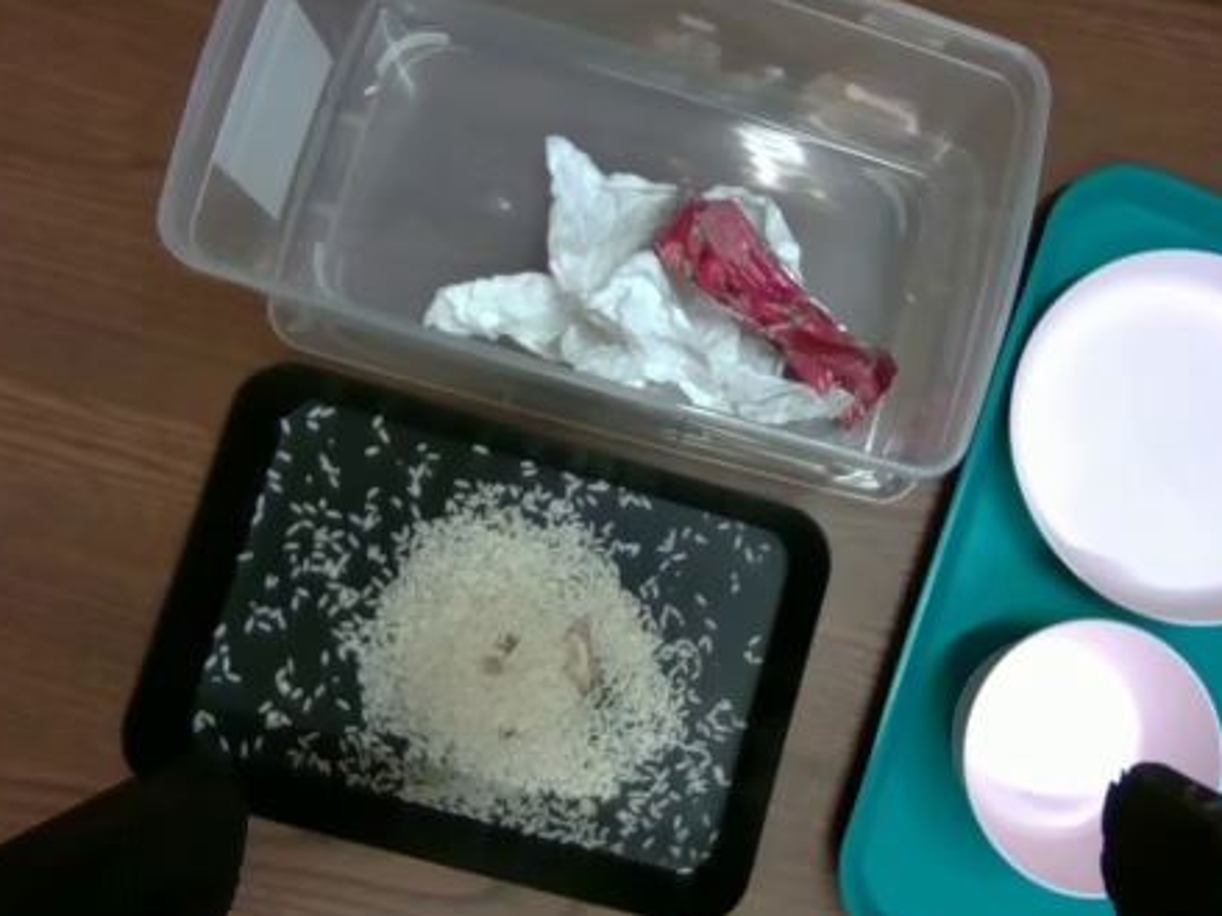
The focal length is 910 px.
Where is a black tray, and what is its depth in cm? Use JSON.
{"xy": [296, 797], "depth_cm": 40.7}
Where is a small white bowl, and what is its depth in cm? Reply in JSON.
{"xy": [1086, 703], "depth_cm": 44.6}
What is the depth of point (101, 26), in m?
0.436
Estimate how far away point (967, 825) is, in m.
0.438
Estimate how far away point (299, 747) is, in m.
0.410
